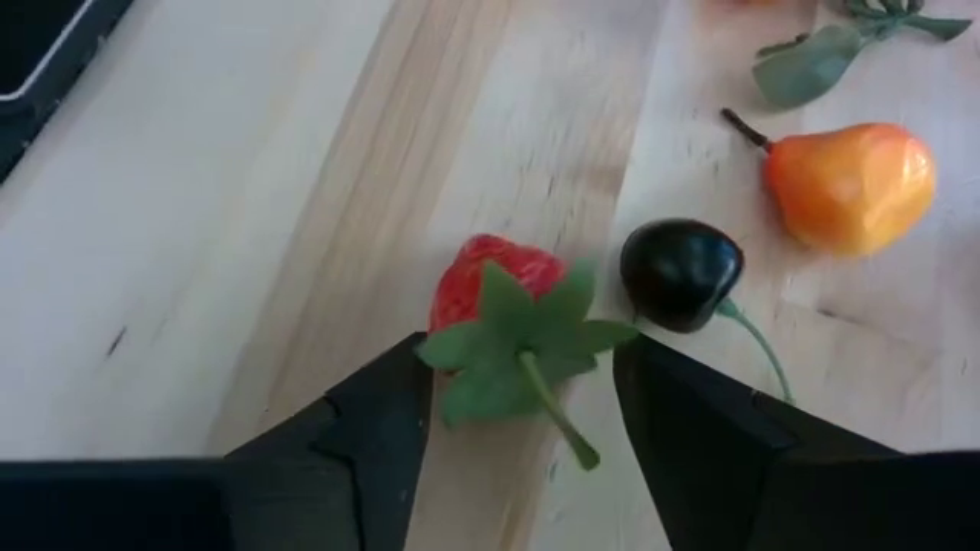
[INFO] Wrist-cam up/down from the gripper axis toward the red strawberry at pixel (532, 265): Up
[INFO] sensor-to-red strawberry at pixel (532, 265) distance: 0.096 meters
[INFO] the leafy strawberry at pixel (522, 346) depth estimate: 0.092 meters
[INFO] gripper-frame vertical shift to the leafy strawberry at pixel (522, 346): 0.011 meters up
